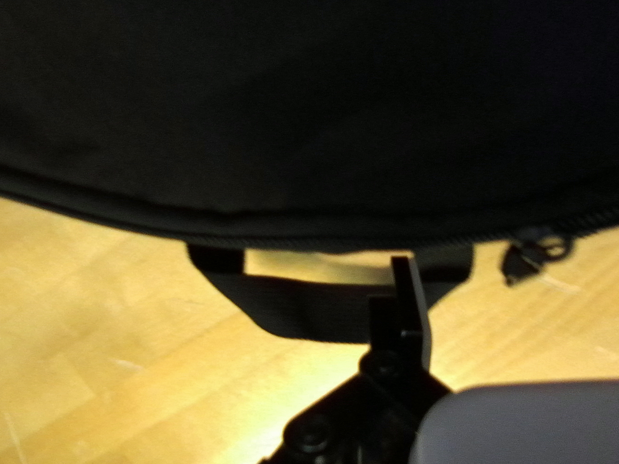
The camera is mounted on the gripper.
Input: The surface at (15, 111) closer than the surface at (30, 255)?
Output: yes
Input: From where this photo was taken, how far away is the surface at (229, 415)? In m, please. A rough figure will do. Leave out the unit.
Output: 0.24
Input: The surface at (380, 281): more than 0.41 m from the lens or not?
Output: no
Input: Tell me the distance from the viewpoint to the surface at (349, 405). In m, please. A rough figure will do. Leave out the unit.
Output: 0.10
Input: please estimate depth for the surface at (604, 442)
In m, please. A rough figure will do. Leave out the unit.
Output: 0.07
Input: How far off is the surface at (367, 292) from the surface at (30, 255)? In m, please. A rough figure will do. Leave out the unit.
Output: 0.16
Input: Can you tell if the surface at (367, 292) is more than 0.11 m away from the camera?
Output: yes
